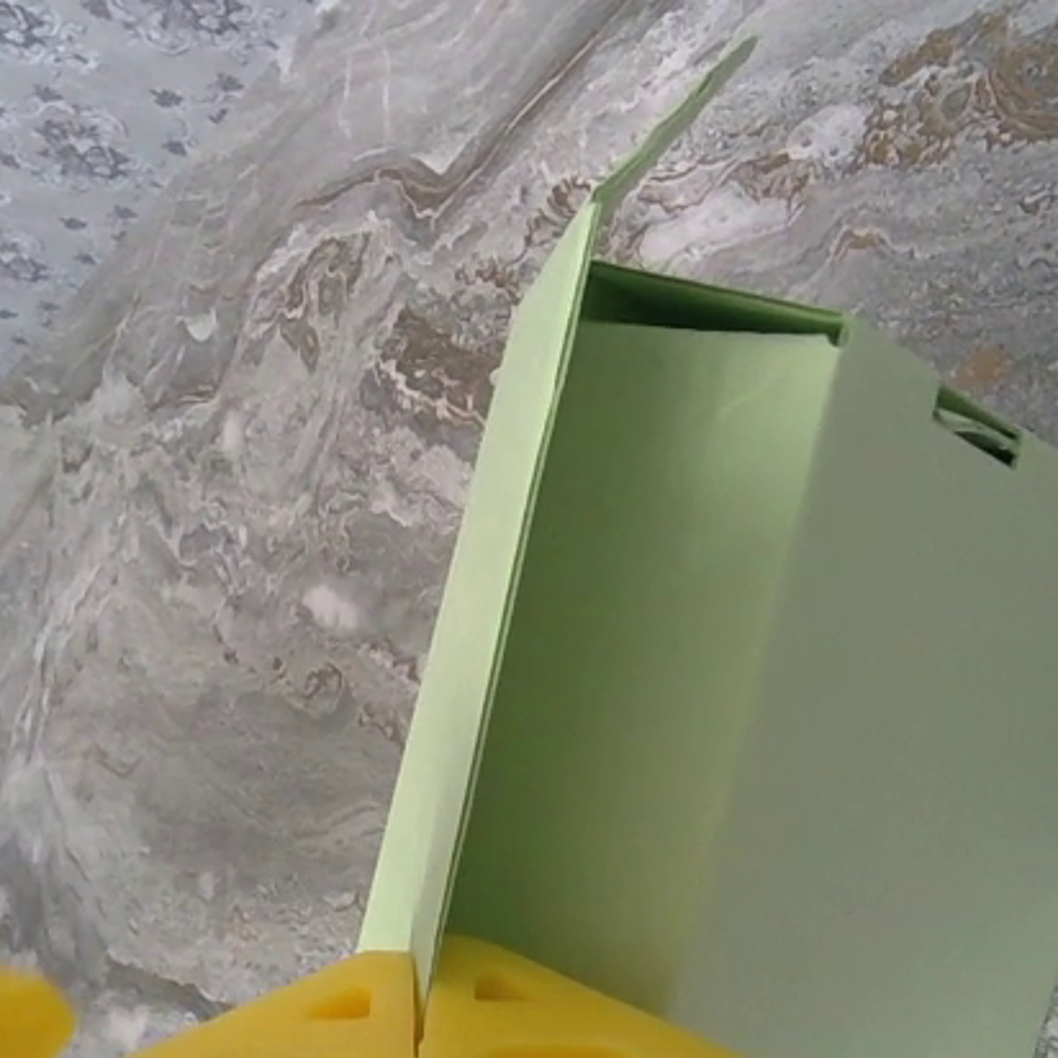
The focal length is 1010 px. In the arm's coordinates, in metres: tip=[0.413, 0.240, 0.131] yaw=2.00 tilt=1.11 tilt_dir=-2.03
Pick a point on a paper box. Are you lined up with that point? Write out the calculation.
Paper box: at (787, 668)
Spot straight below the gripper: (974, 971)
Error right in the image ~ 0.031 m (measured parallel to the ground, though from here the point appears left of the landing spot)
Error up in the image ~ 0.027 m
Image right, in the arm's axes = (cos(yaw), sin(yaw)) = (cos(2.00), sin(2.00)) = (-0.416, 0.909)
Image up, in the arm's axes = (-sin(yaw), cos(yaw)) = (-0.909, -0.416)
Move = error right * image right + error up * image up = 0.031 * (-0.416, 0.909) + 0.027 * (-0.909, -0.416) = (-0.037, 0.017) m
New position = tip + move = (0.413, 0.240) + (-0.037, 0.017) = (0.376, 0.257) m
Length of the move = sqrt((-0.037)**2 + 0.017**2) = 0.041 m
Lined up (within 0.02 m)? 0.041 >= 0.02, so no
